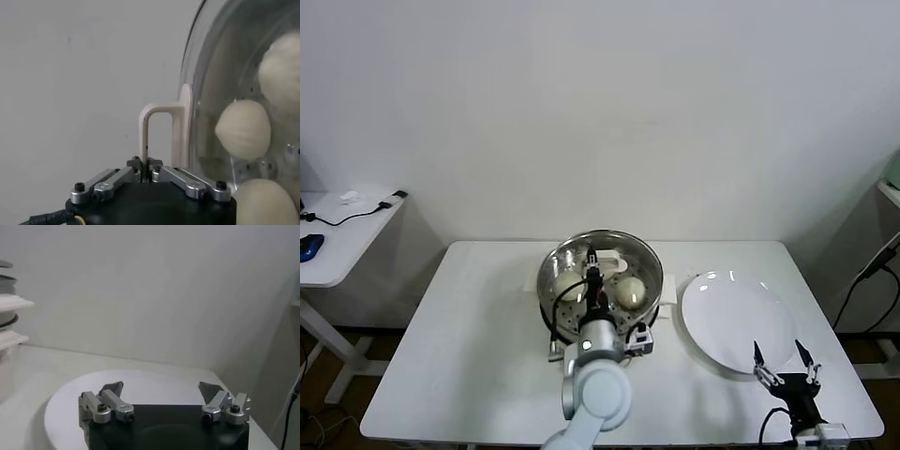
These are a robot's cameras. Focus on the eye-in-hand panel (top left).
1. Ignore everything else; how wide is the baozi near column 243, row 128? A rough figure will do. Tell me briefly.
Best guess: 65 millimeters.
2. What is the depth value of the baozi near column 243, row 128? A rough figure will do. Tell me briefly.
It's roughly 256 millimeters from the lens.
